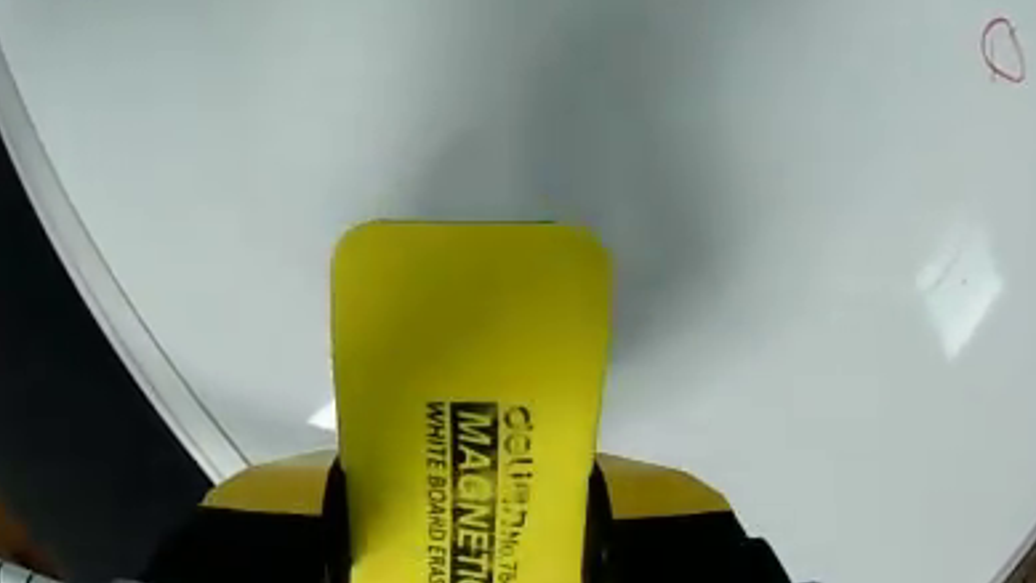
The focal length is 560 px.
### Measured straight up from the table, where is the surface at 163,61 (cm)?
0.0

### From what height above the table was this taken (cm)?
16.3

